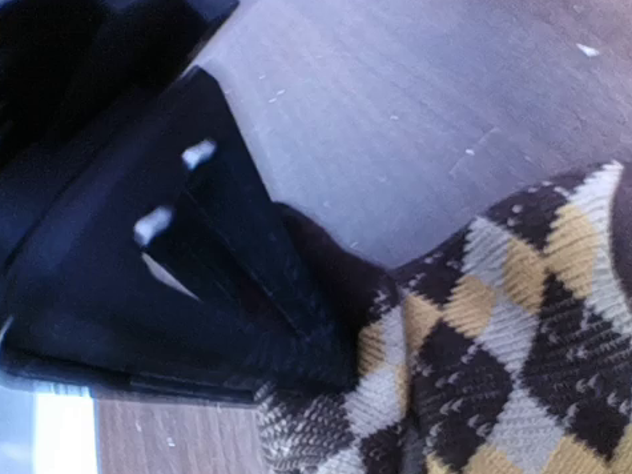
how far past point (630, 92) is point (500, 141), depth-wise
[mm]
22 mm

Checking: how far is point (500, 141) from point (294, 342)? [mm]
71 mm

Checking: how far is point (523, 43) from my camera right now? [mm]
112 mm

Compare point (237, 112) with point (294, 342): which one is closer to the camera?
point (294, 342)

Which is farther from the spot the photo was taken from, point (429, 93) or point (397, 392)?
point (429, 93)

